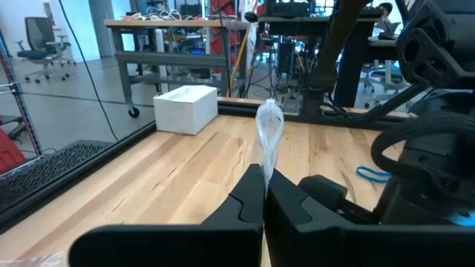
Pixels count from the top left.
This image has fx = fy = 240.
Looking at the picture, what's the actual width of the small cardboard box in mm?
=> I'd put it at 169 millimetres.
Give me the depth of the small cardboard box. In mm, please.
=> About 541 millimetres.
